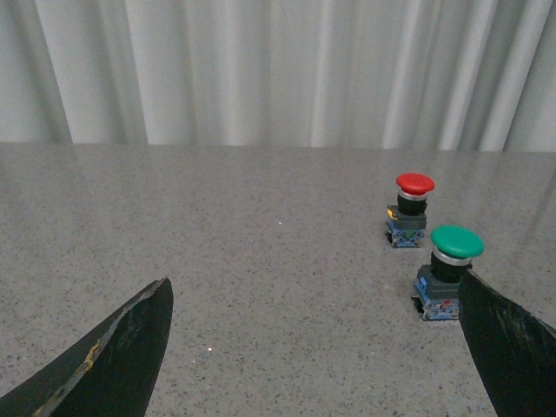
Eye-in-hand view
Question: What's the depth of the green-capped button @ (447, 272) in this frame?
(A) 190 millimeters
(B) 274 millimeters
Answer: (B) 274 millimeters

Question: Tell me by how much the red-capped button @ (410, 209) is farther from the camera than the spot at pixel (67, 340).
(A) 97 millimeters
(B) 47 millimeters
(C) 68 millimeters
(D) 140 millimeters
Answer: (A) 97 millimeters

Question: Are the camera and the spot at pixel (168, 189) separated by more than 370 millimeters?
(A) No
(B) Yes
Answer: (B) Yes

Question: Now determine: the spot at pixel (140, 232) or the spot at pixel (263, 62), which is farther from the camera?
(A) the spot at pixel (263, 62)
(B) the spot at pixel (140, 232)
Answer: (A) the spot at pixel (263, 62)

Question: please estimate depth for the spot at pixel (268, 149)
(A) 3012 millimeters
(B) 666 millimeters
(C) 1417 millimeters
Answer: (B) 666 millimeters

Question: what depth is the spot at pixel (439, 322) at
(A) 159 millimeters
(B) 292 millimeters
(C) 993 millimeters
(D) 539 millimeters
Answer: (B) 292 millimeters

Question: distance from camera to the spot at pixel (435, 364)?
(A) 257 millimeters
(B) 403 millimeters
Answer: (A) 257 millimeters

